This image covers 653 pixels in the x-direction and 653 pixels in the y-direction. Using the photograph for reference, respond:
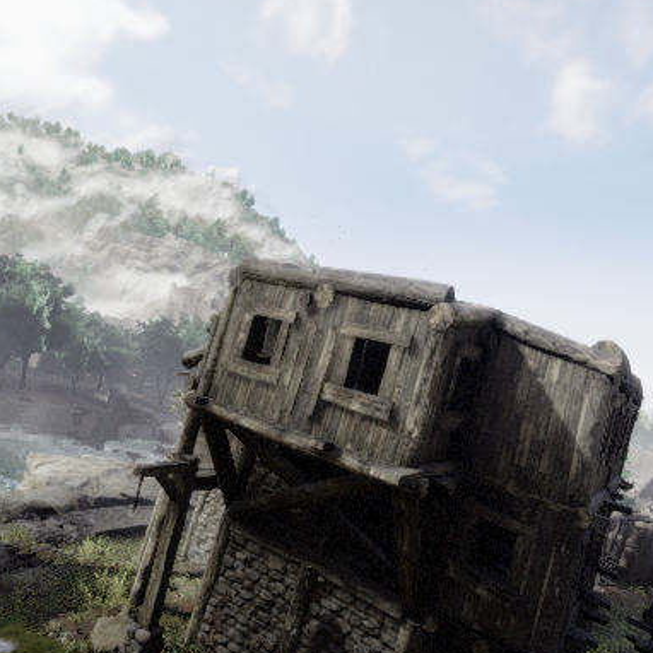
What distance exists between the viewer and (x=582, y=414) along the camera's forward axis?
958cm

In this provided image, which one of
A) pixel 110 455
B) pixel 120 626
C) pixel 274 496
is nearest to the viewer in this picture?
pixel 274 496

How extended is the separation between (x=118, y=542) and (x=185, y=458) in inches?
501

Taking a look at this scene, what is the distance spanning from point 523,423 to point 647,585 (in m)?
47.4

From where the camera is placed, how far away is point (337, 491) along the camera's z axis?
9601mm

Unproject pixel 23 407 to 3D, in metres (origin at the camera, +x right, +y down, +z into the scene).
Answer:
(-28.19, 7.76, 49.51)

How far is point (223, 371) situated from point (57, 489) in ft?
66.9

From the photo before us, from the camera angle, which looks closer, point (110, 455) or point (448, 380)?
point (448, 380)

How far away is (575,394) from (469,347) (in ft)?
6.73

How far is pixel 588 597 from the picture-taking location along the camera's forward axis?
13331 mm

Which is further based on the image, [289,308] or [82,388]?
[82,388]

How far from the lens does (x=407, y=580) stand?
375 inches

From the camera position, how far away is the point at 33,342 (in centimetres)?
5234

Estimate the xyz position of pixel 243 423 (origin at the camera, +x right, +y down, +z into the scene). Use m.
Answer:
(-1.58, 1.89, 10.23)

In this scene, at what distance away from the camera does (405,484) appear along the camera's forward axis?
27.3 feet

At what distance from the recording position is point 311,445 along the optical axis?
29.4ft

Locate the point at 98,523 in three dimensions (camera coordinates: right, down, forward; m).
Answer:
(-9.55, 8.34, 21.93)

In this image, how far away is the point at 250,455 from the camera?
12659 millimetres

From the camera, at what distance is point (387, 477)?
789 centimetres

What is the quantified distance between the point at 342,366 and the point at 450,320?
2023 mm

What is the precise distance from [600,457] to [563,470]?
0.84 metres

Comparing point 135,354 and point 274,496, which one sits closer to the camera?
point 274,496

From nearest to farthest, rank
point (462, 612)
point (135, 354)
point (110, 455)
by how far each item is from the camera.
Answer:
point (462, 612), point (110, 455), point (135, 354)
